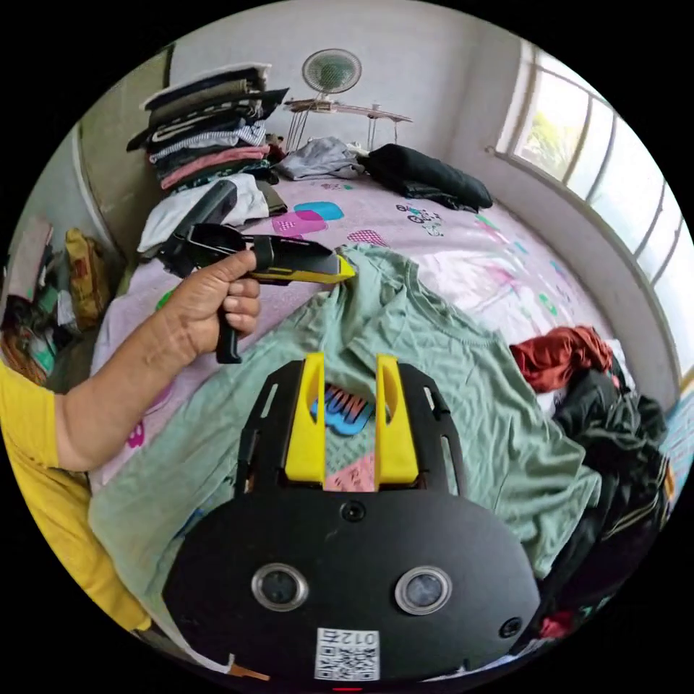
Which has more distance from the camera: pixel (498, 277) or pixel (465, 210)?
pixel (465, 210)
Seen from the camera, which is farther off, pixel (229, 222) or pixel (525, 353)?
pixel (229, 222)
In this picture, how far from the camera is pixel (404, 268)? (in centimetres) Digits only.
50.3
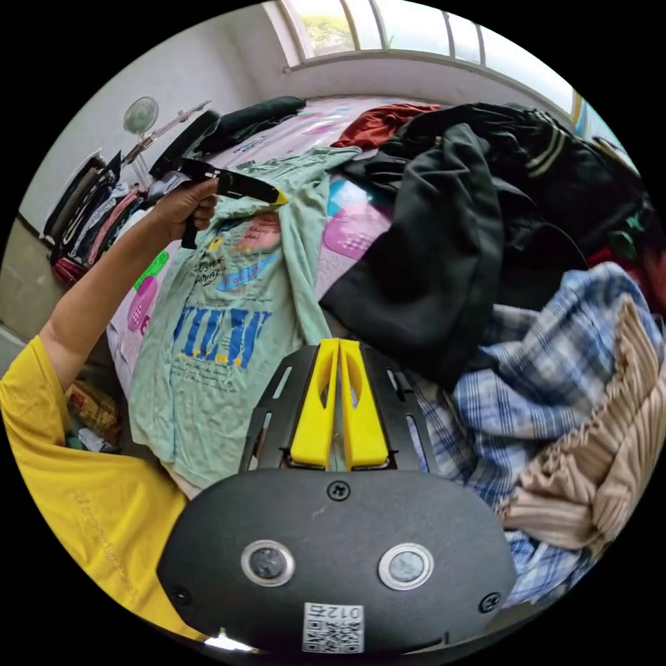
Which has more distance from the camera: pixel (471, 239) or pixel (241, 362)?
pixel (241, 362)
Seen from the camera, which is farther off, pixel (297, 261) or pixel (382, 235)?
pixel (297, 261)
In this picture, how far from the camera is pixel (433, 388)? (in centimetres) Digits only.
26.1
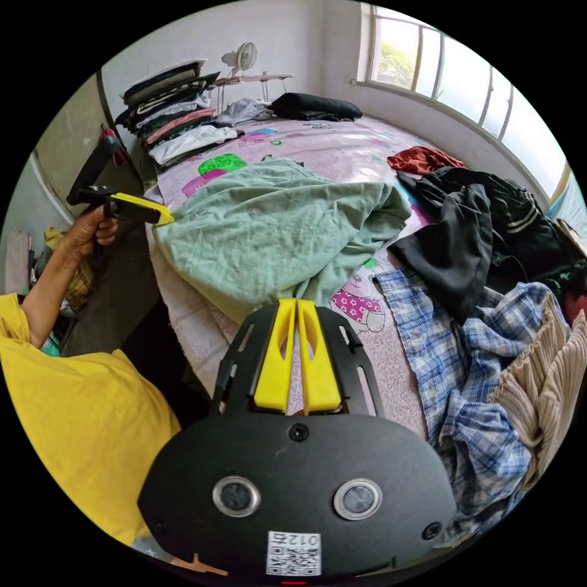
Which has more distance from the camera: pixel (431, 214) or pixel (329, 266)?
pixel (431, 214)
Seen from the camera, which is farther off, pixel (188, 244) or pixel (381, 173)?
pixel (381, 173)
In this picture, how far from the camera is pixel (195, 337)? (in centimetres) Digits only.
28.2
